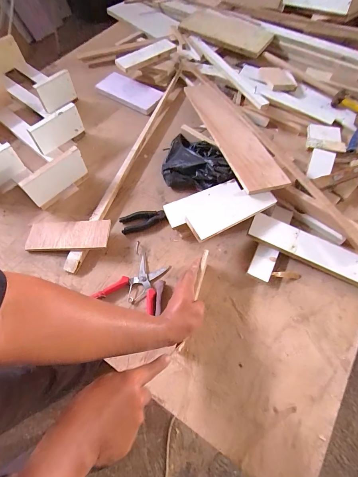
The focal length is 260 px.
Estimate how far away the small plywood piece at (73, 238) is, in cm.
59.2
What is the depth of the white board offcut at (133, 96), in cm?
84.4
